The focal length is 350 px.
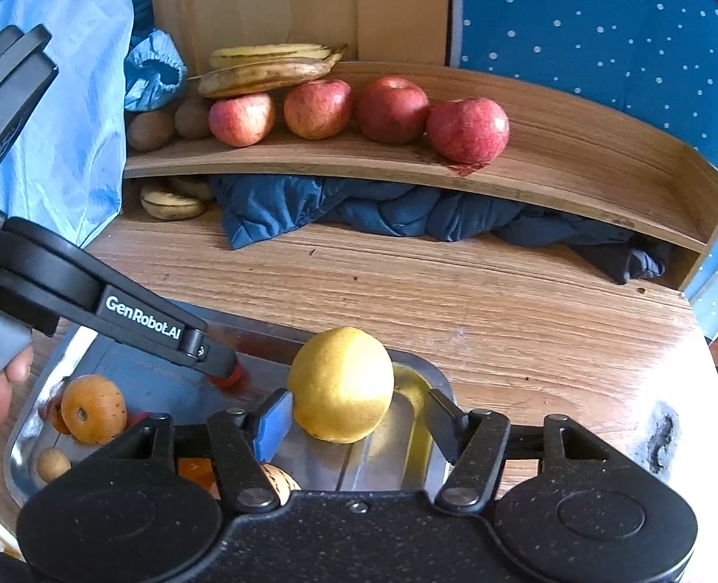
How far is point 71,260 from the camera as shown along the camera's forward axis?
0.226 feet

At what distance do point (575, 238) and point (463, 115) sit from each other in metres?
0.158

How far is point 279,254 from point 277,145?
0.108m

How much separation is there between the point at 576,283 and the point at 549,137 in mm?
155

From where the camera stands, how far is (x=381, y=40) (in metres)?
0.282

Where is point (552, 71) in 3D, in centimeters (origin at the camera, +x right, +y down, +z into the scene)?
(18.9, -22.1, 25.5)

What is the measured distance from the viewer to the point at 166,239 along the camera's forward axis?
0.321 meters

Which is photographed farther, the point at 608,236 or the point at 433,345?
the point at 608,236

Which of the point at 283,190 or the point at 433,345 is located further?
the point at 283,190

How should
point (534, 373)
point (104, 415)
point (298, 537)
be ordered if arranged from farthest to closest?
point (534, 373)
point (104, 415)
point (298, 537)

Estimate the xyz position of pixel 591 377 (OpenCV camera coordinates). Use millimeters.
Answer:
(165, 58, 203)

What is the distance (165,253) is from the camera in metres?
0.305

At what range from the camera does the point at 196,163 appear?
0.972 ft

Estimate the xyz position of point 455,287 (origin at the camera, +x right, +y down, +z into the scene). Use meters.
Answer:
(0.075, -0.004, 0.265)

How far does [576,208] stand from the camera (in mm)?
244

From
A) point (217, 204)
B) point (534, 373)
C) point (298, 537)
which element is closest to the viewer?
point (298, 537)

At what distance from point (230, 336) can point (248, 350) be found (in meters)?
0.016

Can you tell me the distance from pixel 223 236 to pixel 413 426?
9.67 inches

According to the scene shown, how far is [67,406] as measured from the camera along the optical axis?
0.498 feet

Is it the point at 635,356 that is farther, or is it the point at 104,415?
the point at 635,356

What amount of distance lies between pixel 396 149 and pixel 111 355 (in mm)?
293

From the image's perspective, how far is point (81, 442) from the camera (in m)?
0.169

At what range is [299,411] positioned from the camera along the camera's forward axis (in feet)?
0.526
